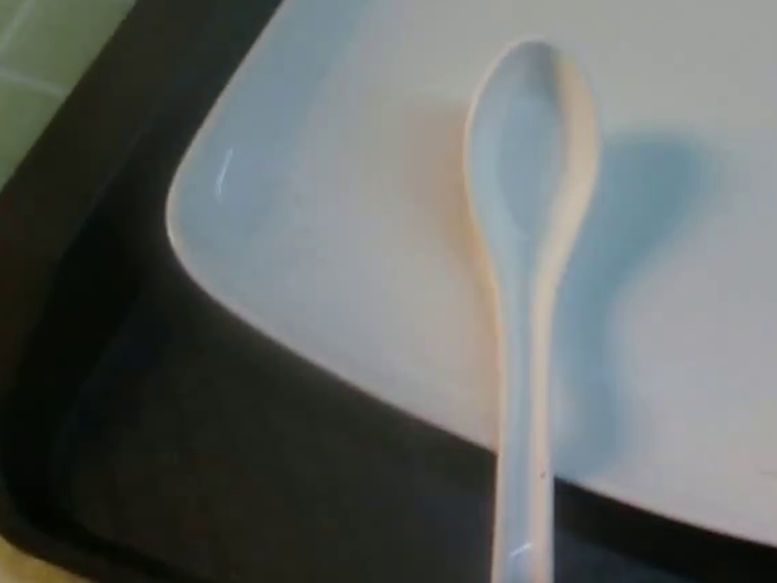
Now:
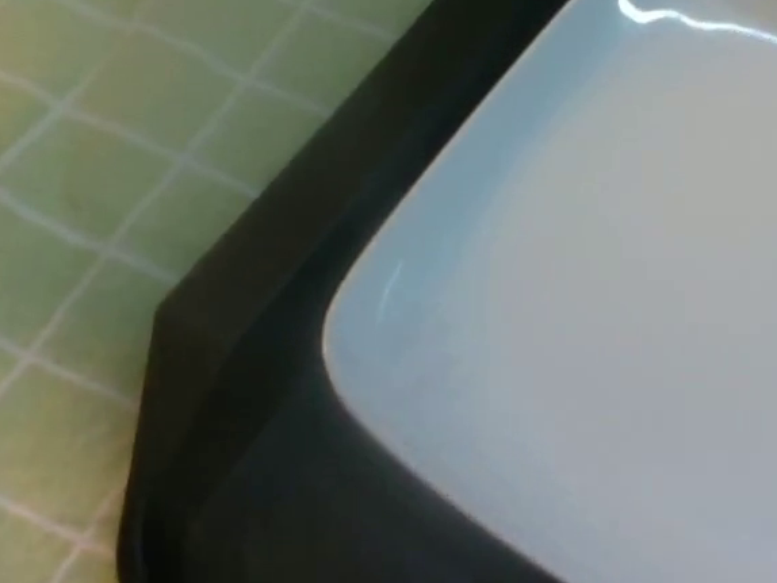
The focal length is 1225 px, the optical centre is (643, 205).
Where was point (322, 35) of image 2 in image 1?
out of view
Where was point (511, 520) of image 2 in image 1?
[389, 389]
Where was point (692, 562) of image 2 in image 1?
[578, 404]
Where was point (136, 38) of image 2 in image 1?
out of view
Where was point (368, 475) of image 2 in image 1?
[234, 366]
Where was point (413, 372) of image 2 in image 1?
[268, 256]
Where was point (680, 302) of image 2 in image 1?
[539, 150]
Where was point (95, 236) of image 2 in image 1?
out of view
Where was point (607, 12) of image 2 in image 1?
out of view
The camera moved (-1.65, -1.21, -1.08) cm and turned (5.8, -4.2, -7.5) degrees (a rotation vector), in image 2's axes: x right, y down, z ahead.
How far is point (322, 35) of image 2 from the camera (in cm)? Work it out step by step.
In image 1: out of view, so can't triangulate
Depth by eye ≈ 45.7 cm
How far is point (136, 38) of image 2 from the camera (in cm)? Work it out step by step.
In image 1: out of view, so can't triangulate
Depth by eye ≈ 45.1 cm
